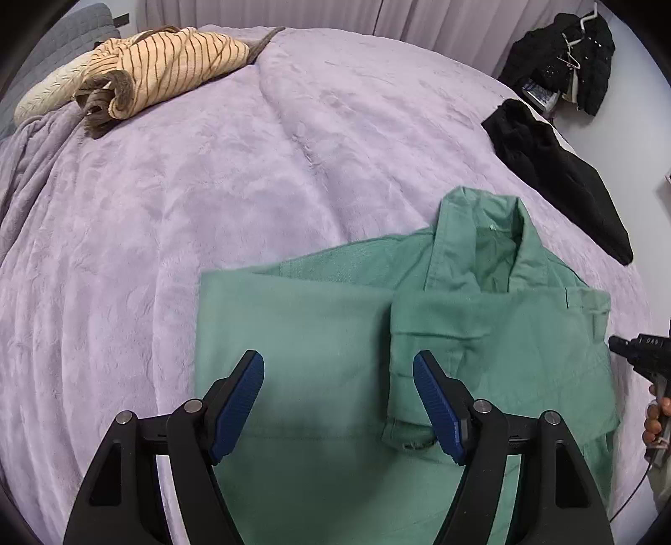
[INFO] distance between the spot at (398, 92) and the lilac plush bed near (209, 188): 16.2 inches.
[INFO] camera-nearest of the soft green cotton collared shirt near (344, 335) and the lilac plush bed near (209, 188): The soft green cotton collared shirt.
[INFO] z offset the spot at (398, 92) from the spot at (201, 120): 4.3 inches.
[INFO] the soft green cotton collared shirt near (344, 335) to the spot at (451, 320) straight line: 3.1 inches.
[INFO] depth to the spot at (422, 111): 14.4 inches.
